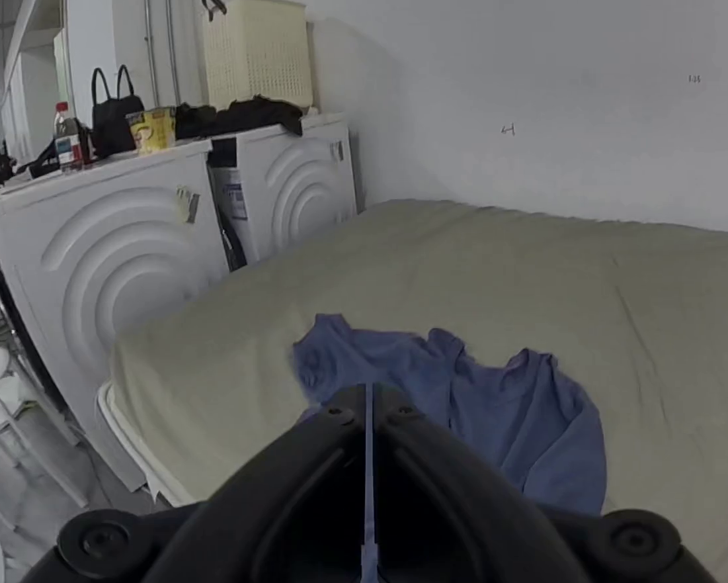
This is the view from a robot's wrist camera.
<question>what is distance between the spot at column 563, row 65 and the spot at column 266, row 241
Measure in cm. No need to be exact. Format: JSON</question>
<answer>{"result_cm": 111}</answer>
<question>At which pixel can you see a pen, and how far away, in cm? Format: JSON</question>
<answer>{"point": null, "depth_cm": null}</answer>
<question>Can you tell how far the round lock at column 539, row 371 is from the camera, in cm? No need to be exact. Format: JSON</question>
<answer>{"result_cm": null}</answer>
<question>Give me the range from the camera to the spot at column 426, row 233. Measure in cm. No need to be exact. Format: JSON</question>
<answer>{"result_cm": 104}</answer>
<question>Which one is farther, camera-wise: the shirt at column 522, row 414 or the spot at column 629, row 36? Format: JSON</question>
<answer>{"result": "spot at column 629, row 36"}</answer>
